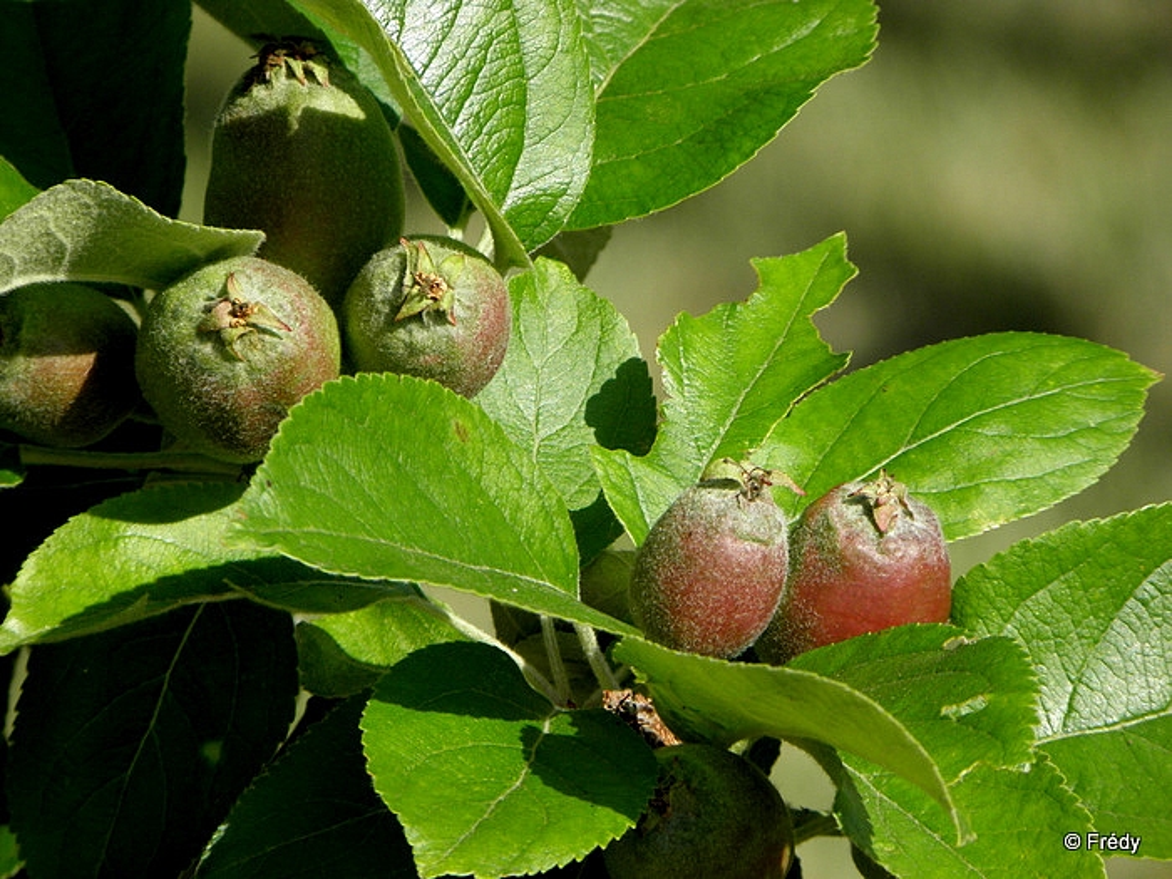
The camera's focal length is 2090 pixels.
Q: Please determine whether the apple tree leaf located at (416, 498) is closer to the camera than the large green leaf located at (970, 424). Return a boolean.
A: True
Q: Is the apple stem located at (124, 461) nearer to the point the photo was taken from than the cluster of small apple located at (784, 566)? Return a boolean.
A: False
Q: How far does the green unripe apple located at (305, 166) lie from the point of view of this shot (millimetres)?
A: I'd say 255 mm.
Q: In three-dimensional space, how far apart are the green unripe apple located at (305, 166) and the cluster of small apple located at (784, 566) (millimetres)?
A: Estimated: 76 mm.
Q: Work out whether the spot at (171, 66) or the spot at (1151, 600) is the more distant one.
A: Farther: the spot at (171, 66)
